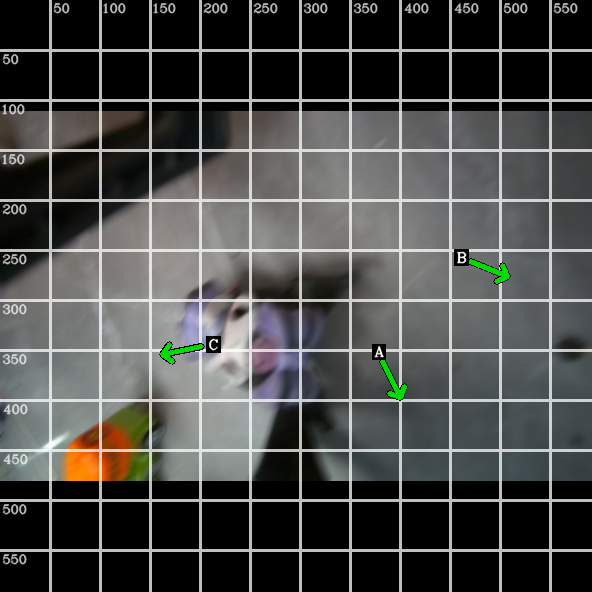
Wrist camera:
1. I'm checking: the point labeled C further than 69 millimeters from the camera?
yes
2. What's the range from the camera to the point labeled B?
68 millimeters
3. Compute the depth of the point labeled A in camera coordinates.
82 millimeters
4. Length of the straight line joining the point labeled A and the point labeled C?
126 millimeters
